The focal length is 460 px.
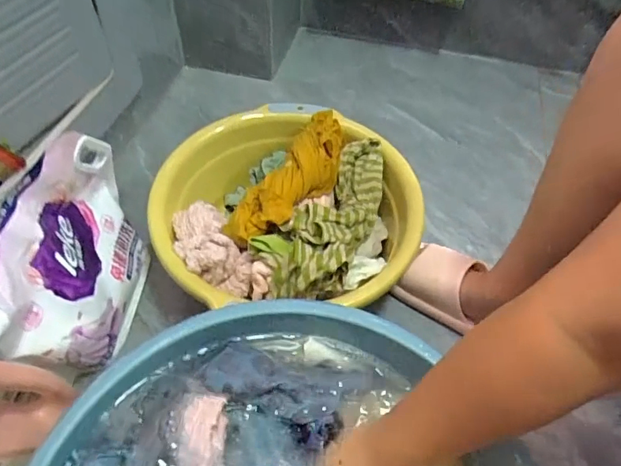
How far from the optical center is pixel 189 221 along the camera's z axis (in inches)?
24.29

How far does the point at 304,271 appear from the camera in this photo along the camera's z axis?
1.711 feet

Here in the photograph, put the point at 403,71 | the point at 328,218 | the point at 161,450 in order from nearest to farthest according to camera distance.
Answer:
the point at 161,450 → the point at 328,218 → the point at 403,71

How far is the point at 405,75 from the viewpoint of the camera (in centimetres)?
99.1

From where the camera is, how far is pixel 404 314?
2.261 feet

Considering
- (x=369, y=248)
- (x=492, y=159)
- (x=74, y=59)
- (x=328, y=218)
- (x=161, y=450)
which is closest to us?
(x=161, y=450)

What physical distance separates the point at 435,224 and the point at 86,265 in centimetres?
55.1

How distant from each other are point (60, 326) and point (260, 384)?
0.259 meters

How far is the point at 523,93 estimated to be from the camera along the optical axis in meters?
1.056

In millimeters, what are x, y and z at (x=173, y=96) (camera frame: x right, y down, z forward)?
(-320, -317, 1058)

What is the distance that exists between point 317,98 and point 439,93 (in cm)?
26.3

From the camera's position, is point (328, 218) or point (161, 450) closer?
point (161, 450)

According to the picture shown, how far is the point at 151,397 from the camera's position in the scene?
0.452 m

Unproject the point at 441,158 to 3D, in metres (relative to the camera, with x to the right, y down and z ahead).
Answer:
(0.244, -0.139, 0.862)

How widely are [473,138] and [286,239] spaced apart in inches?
20.34

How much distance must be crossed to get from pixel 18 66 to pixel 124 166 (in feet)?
0.831

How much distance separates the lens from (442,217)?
2.618ft

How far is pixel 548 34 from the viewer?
42.68 inches

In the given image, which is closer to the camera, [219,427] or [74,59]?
[219,427]

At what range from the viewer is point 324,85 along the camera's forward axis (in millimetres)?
1008

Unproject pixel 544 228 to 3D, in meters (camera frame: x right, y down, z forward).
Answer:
(0.260, -0.005, 0.515)

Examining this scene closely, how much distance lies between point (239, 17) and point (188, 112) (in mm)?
242

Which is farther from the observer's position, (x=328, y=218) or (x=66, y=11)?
(x=66, y=11)
